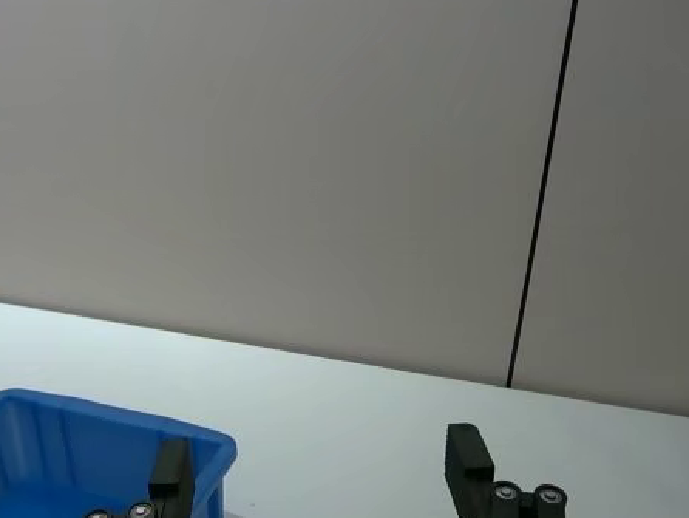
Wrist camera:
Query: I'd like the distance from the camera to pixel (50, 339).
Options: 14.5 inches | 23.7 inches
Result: 23.7 inches
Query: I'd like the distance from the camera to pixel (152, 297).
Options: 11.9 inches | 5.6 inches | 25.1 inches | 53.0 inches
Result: 25.1 inches
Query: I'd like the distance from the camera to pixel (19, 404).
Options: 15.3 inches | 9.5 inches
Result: 15.3 inches
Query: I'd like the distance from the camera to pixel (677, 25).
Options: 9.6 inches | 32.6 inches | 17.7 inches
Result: 17.7 inches
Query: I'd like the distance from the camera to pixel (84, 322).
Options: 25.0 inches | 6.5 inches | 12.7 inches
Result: 25.0 inches
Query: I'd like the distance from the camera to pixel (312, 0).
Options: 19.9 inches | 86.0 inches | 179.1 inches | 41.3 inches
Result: 19.9 inches
